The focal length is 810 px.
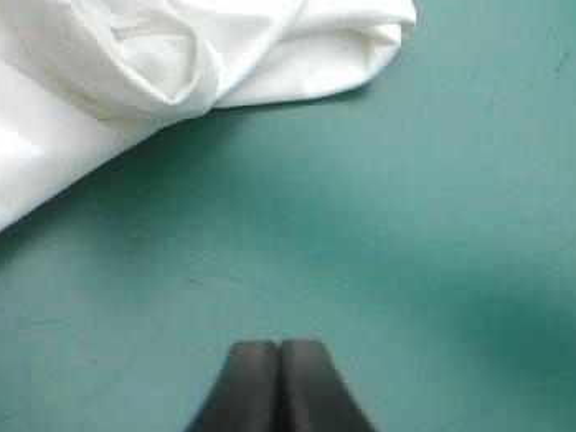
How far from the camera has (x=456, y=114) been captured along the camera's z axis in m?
0.426

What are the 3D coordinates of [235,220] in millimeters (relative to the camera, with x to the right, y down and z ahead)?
(-24, 2, 373)

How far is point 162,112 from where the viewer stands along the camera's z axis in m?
0.337

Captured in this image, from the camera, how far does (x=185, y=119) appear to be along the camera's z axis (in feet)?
1.257

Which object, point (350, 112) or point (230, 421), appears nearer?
point (230, 421)

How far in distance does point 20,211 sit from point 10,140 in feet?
0.098

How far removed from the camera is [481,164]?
42.0 centimetres

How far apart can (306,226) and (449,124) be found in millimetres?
101

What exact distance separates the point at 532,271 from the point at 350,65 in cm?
13.7

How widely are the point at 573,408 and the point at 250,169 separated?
187 millimetres

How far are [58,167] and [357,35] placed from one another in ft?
0.562

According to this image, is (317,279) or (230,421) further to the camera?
(317,279)

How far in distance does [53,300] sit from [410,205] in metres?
0.173

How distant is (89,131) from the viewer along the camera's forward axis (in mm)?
348

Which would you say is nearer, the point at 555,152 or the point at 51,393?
the point at 51,393

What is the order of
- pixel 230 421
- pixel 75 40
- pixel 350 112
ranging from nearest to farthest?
pixel 230 421
pixel 75 40
pixel 350 112

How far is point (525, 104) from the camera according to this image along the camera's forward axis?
0.440 m

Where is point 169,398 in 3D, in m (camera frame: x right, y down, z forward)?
(-0.049, 0.075, 0.339)

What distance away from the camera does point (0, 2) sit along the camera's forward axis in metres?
0.340

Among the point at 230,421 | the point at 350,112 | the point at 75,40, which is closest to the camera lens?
the point at 230,421

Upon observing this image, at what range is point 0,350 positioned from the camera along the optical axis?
12.91 inches

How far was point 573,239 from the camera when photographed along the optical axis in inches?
16.50

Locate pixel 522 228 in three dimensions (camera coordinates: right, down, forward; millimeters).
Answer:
(118, 6, 413)
